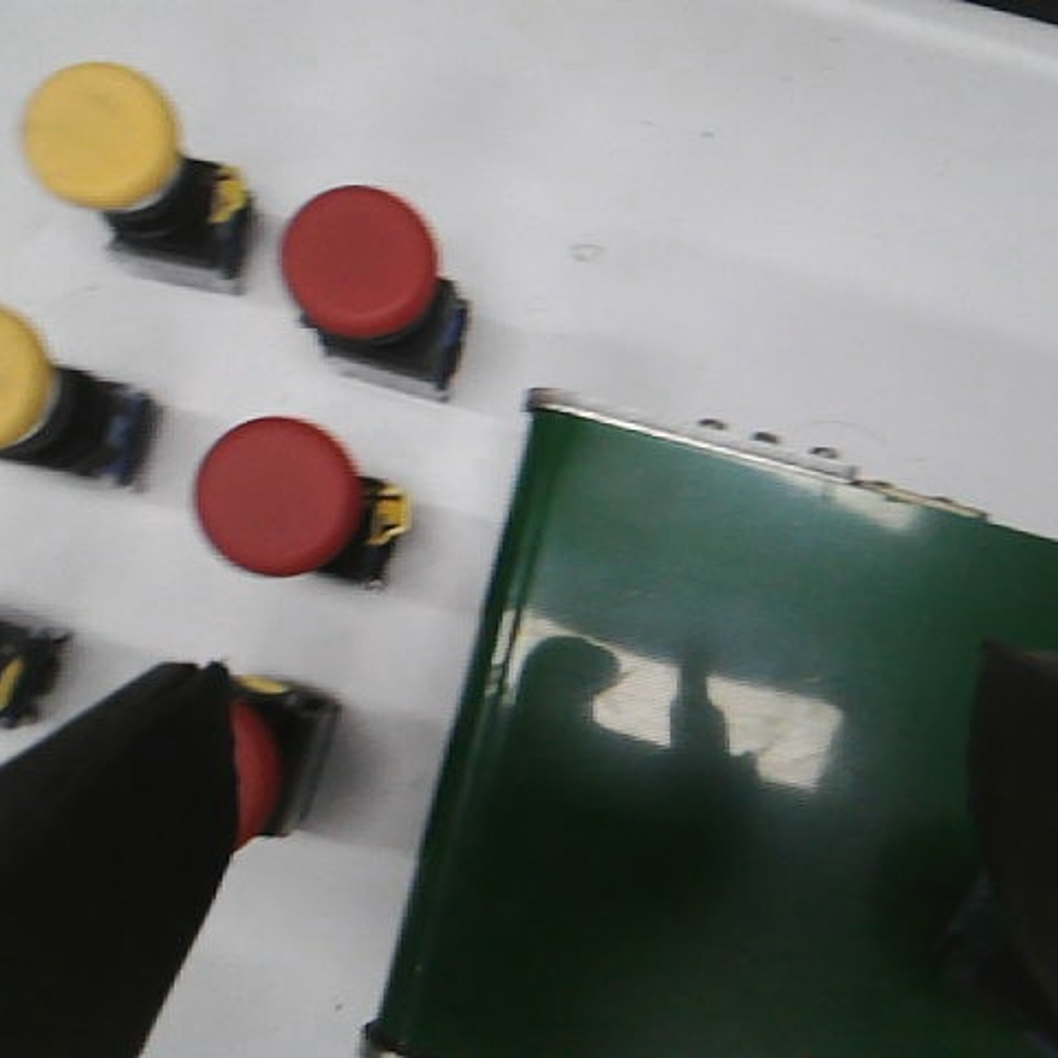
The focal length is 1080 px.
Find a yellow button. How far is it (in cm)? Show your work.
Location: (98, 126)
Edge pixels: (23, 135), (177, 135)
Size in the image = 177 - 23 = 154 px
Actual size ~ 3.6 cm
Distance = focal length * actual size / size in the image = 1080 * 3.6 / 154 = 25.2 cm
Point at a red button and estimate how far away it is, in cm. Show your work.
Location: (358, 247)
Edge pixels: (283, 262), (437, 262)
Size in the image = 437 - 283 = 154 px
Actual size ~ 3.6 cm
Distance = focal length * actual size / size in the image = 1080 * 3.6 / 154 = 25.2 cm
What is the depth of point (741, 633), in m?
0.25
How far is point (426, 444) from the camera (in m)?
0.33
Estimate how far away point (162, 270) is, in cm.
31.8
